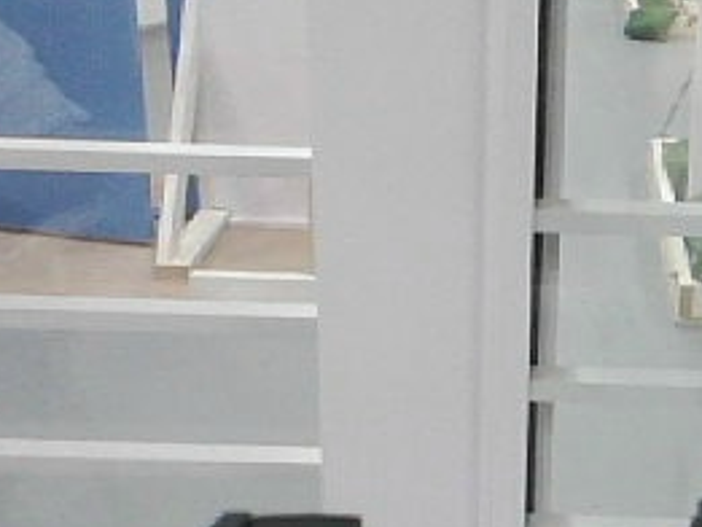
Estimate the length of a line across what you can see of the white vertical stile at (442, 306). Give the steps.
True span ~ 7.5 cm
Edges: (318, 306), (528, 306)
Span in the image = 528 - 318 = 210 px
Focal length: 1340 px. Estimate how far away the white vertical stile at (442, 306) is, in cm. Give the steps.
Distance from the camera = focal length * true span / span in the image = 1340 * 7.5 / 210 = 47.9 cm
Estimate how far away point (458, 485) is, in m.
0.51
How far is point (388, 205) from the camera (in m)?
0.47
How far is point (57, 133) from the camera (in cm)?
49.6
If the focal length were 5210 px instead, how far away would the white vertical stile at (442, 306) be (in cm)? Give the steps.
Distance from the camera = focal length * true span / span in the image = 5210 * 7.5 / 210 = 186.1 cm
